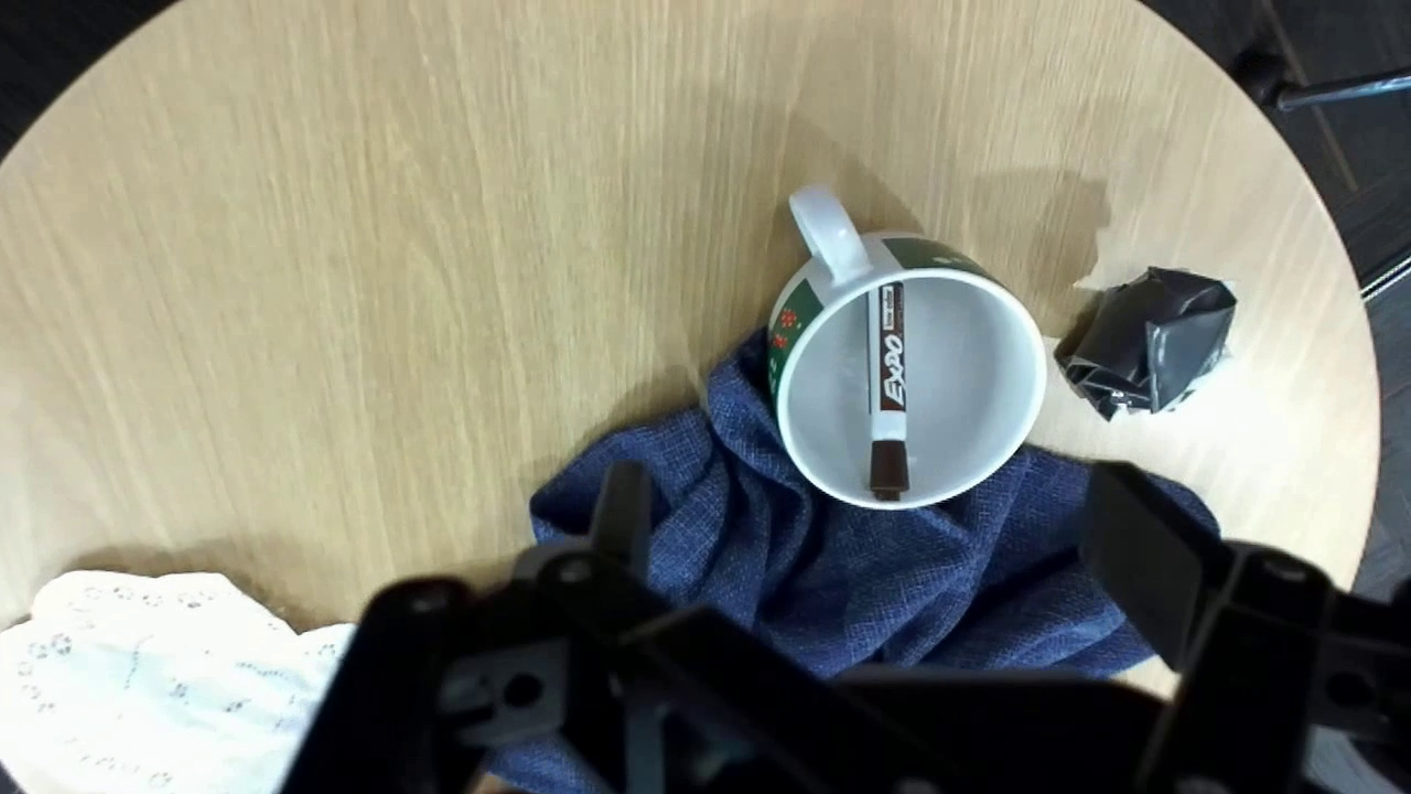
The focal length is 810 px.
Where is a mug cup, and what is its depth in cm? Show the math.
Position in the image: (977, 360)
Endpoints: (769, 334), (1045, 381)
Apparent size = √((1045 - 769)² + (381 - 334)²) = 280 px
Actual size ≈ 12.3 cm
Distance from the camera = focal length × actual size / apparent size = 810 × 12.3 / 280 = 35.6 cm
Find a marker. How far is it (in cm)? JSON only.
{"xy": [889, 481], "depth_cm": 36.9}
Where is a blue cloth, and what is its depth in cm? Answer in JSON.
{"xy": [948, 586], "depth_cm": 42.2}
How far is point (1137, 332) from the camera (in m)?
0.402
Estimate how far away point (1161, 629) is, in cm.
13.3
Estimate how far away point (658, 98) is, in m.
0.373
